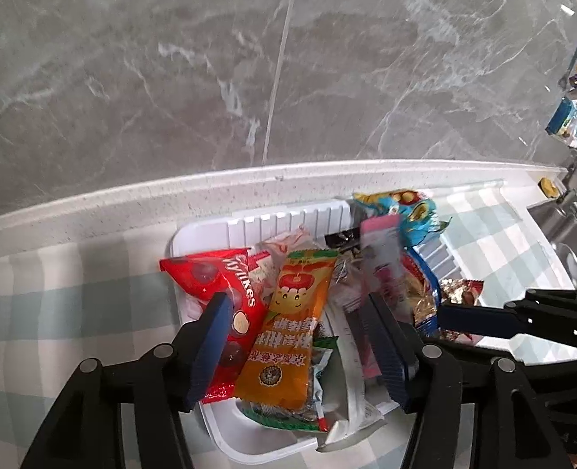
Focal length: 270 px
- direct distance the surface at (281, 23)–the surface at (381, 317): 184 millimetres.
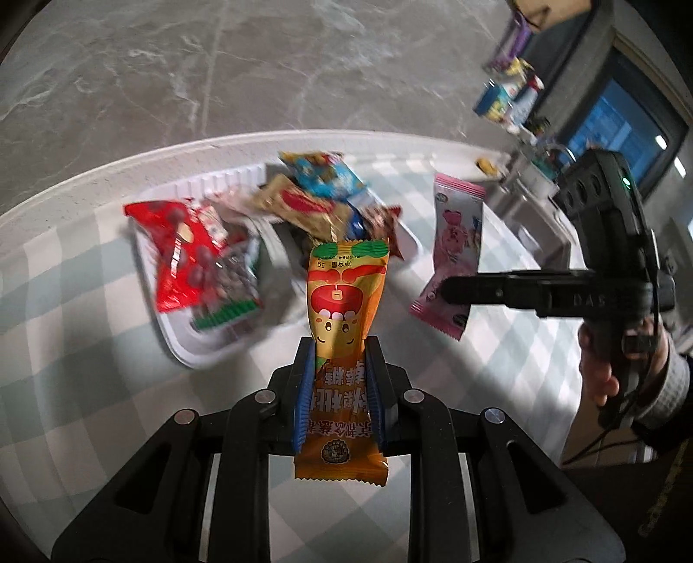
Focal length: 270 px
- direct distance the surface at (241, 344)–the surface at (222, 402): 49 millimetres.
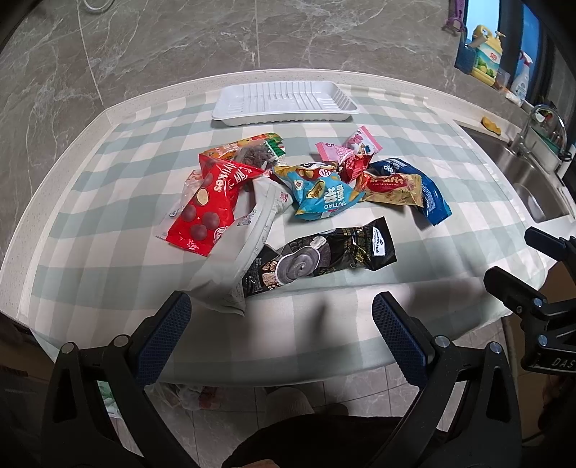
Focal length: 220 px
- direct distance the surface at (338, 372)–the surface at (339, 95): 506 millimetres.
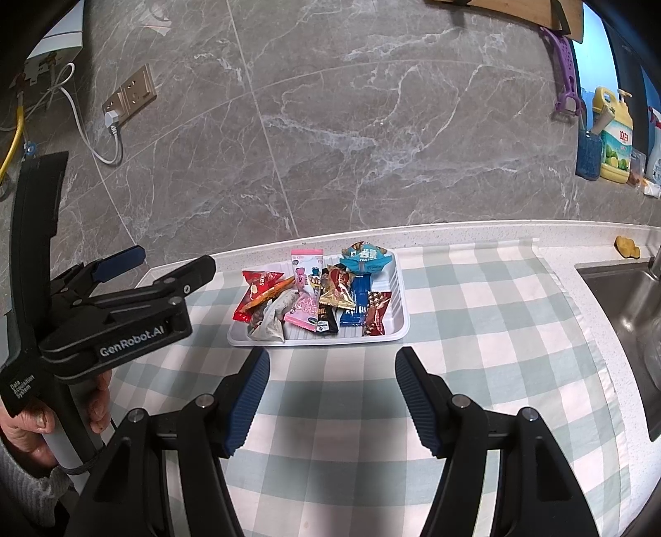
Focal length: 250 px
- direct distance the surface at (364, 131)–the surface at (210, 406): 404 millimetres.
